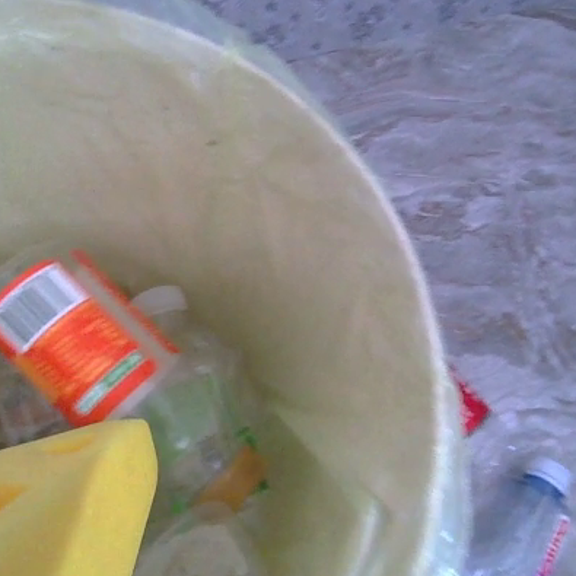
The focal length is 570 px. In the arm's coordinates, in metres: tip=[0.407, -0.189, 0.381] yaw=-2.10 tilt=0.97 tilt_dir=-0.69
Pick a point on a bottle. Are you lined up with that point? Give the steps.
Bottle: at (521, 534)
Going straight down, the gripper lands at: (255, 528)
Offset right in the picture: about 0.183 m
Offset up in the picture: about -0.003 m
Picture right, in the arm's axes = (cos(yaw), sin(yaw)) = (cos(-2.10), sin(-2.10)) = (-0.505, -0.863)
Picture up, in the arm's axes = (-sin(yaw), cos(yaw)) = (0.863, -0.505)
Move = offset right * picture right + offset up * picture up = 0.183 * (-0.505, -0.863) + (-0.003) * (0.863, -0.505) = (-0.095, -0.156) m
Target = tip + move = (0.407, -0.189) + (-0.095, -0.156) = (0.312, -0.345) m
Distance to move = sqrt((-0.095)^2 + (-0.156)^2) = 0.183 m
Lined up (within 0.02 m)? 0.183 >= 0.02, so no
